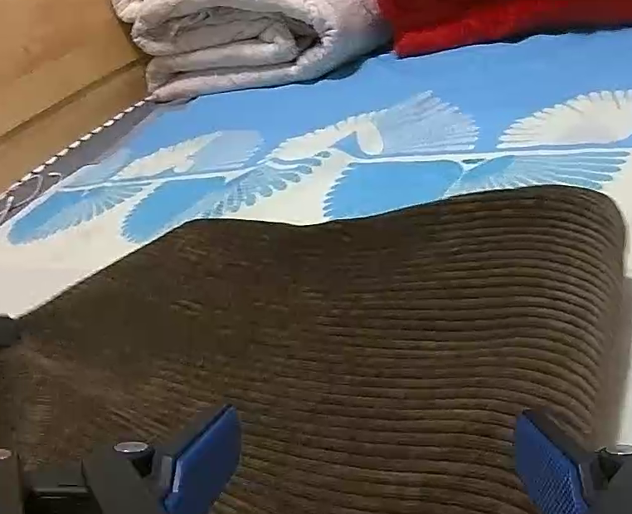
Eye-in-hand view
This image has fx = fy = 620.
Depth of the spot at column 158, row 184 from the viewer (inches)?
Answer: 31.3
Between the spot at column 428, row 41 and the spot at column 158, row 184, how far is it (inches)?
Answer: 18.8
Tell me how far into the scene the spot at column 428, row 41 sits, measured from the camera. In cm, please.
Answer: 93.4
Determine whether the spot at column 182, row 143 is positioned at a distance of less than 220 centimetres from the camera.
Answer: Yep.
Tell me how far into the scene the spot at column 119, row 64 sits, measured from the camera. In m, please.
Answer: 1.272
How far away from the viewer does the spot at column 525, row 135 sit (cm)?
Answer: 56.5
